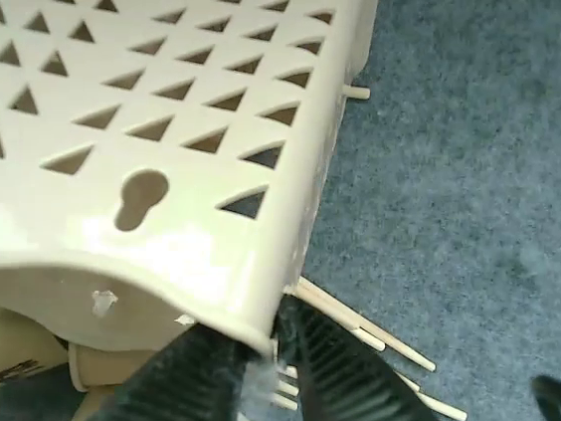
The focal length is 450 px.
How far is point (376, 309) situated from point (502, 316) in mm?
73

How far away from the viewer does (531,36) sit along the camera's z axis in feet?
0.791

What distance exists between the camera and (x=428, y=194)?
250 mm

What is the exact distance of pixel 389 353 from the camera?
0.857 feet

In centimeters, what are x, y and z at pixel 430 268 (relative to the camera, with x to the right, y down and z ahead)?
(8.6, 3.3, 25.5)

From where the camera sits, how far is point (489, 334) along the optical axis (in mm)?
255

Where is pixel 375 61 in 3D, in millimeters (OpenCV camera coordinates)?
(52, -82, 247)

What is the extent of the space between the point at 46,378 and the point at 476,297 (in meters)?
0.259

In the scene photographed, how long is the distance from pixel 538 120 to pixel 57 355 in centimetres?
27.5

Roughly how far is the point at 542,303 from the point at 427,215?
0.084 m

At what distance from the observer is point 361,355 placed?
9.7cm

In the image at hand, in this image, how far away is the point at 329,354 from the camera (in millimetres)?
98

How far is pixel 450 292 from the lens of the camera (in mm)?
255

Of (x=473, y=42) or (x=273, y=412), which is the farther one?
(x=273, y=412)

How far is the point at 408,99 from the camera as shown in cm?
24.8

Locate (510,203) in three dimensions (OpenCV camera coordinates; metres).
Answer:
(0.130, -0.004, 0.248)

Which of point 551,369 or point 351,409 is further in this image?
point 551,369

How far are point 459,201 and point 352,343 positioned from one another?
174 mm

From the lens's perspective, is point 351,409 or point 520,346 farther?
point 520,346

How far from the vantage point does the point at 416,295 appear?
0.257 m

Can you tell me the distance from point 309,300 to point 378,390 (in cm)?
16.4
